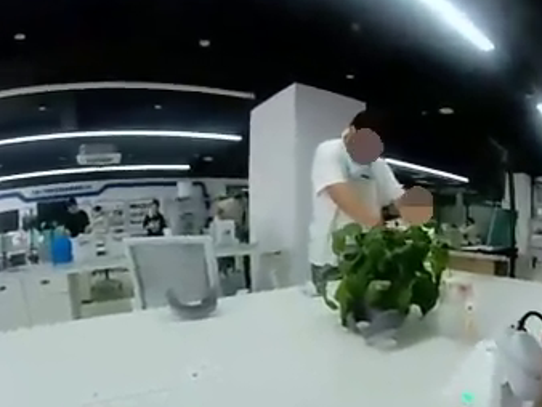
Input: Camera distance of point (454, 100)?
Output: 3.47 metres.
Input: I want to know how far point (286, 271) is from point (454, 100).
Output: 2.79 metres.
Input: Is point (388, 404) or point (299, 382) the nearer one?
Output: Point (388, 404).
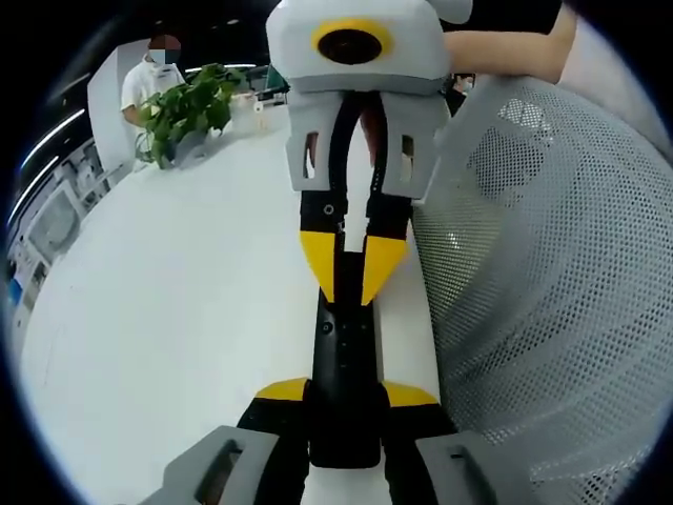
Input: Camera distance of point (165, 298)?
Output: 0.16 metres.
Input: I want to know how far point (259, 234) is from point (429, 361).
Output: 0.20 metres.
Input: Is point (304, 304) or point (392, 144) the nearer one?
Output: Point (392, 144).
